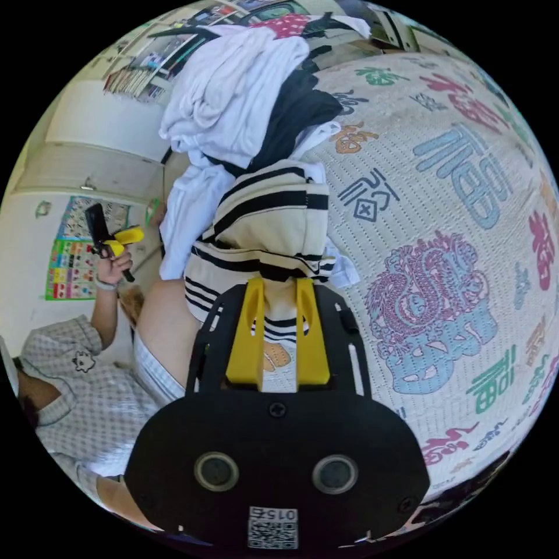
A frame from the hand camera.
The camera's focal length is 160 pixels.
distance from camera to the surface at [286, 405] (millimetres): 46
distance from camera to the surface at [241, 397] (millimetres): 47
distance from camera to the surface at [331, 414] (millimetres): 42
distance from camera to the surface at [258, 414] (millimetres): 43
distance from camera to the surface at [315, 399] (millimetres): 47
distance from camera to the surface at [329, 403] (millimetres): 45
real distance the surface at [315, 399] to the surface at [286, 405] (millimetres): 10
